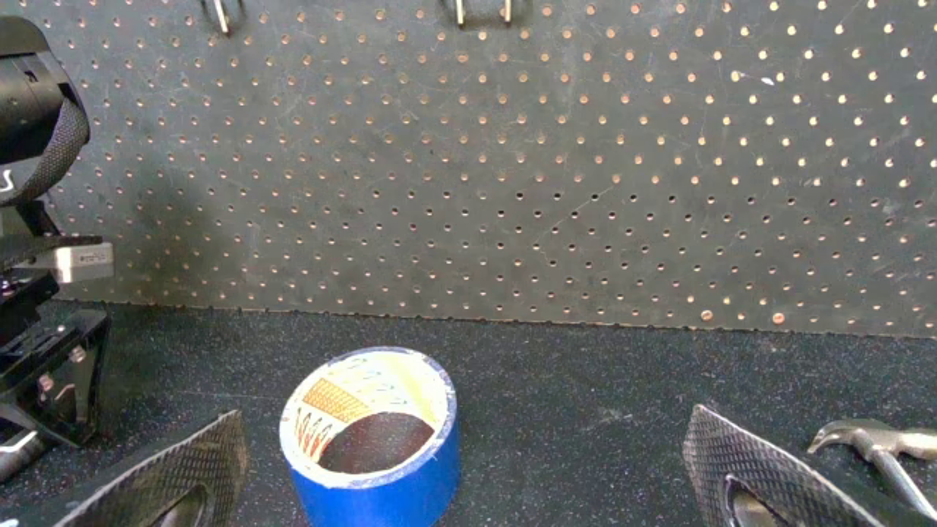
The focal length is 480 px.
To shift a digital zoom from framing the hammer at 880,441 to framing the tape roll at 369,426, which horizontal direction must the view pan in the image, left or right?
left
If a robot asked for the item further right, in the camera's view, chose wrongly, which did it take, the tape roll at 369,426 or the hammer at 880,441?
the tape roll
